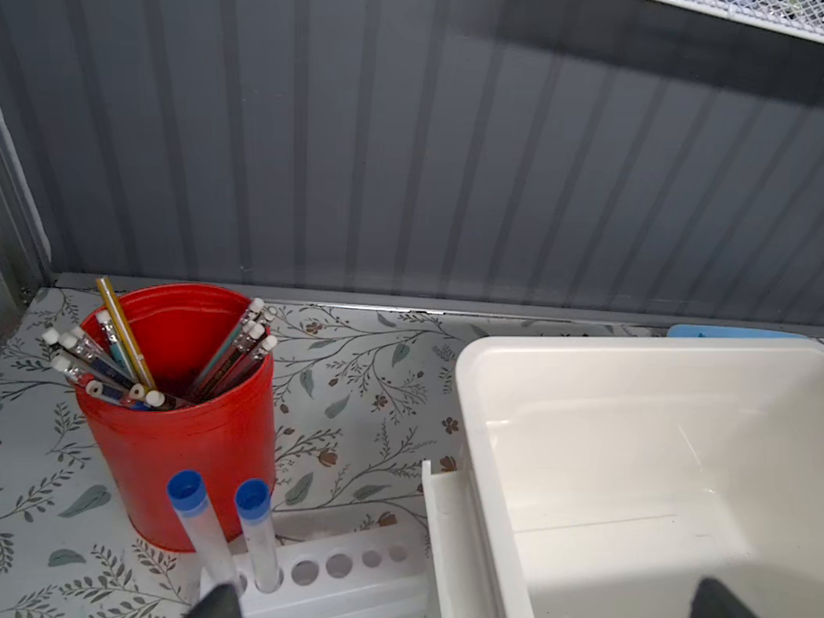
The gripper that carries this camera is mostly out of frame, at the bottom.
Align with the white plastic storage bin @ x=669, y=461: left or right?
right
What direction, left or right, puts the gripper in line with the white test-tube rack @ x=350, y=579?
left
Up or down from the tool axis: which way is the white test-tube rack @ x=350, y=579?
down
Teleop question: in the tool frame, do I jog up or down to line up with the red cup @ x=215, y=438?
down
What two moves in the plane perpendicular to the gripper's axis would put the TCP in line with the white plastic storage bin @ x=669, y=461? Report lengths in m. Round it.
0.19 right, 0.24 down
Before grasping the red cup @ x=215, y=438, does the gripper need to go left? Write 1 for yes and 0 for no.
1
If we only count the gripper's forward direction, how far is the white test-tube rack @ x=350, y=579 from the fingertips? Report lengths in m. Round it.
0.17
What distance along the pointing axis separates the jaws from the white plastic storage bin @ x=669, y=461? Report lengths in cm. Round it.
30
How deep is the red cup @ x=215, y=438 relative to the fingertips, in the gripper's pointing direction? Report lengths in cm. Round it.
19
